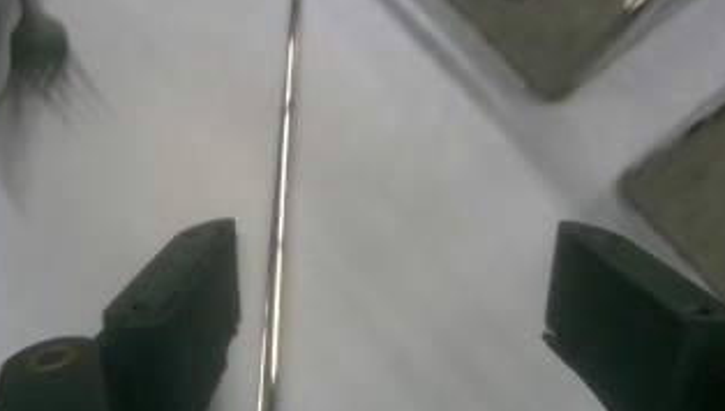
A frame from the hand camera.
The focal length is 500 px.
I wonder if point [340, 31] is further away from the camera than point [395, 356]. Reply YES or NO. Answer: YES
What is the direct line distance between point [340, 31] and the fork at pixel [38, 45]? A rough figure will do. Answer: Approximately 13 cm.
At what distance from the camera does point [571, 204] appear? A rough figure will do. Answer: It's 20 cm away.
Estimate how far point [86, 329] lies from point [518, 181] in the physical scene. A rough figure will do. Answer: About 17 cm apart.
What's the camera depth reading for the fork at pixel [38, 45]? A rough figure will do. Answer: I'd estimate 21 cm.
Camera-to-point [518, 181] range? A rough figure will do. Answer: It's 21 cm away.
